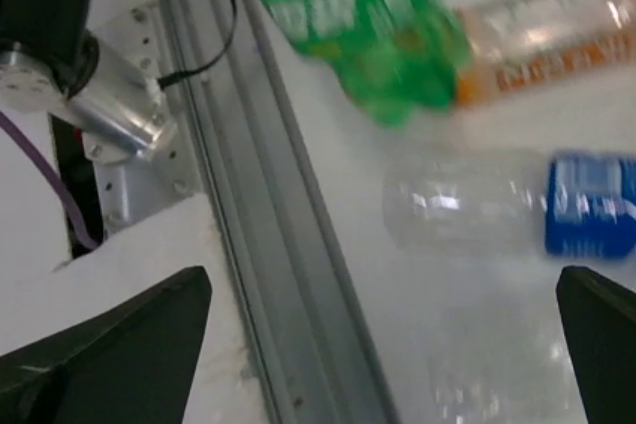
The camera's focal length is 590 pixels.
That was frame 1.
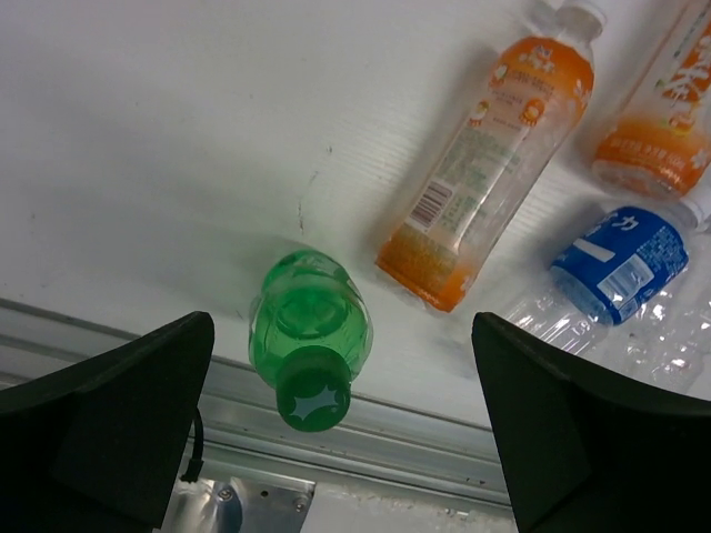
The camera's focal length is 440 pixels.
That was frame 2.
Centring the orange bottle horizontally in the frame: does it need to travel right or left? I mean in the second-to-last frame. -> left
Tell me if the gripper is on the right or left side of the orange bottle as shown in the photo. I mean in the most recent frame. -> left
